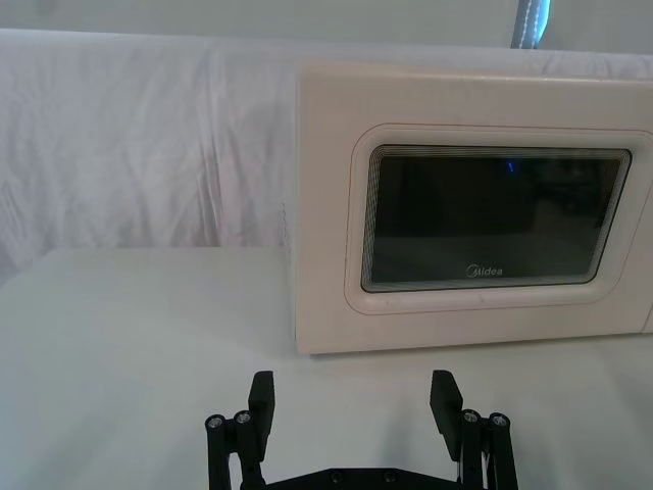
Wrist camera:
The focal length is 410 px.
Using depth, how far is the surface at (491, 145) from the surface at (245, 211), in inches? 17.8 in
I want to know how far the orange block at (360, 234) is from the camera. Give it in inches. No orange block in view
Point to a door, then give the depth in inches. (490, 218), 13.5 in
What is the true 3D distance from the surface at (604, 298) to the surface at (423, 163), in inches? 9.3 in
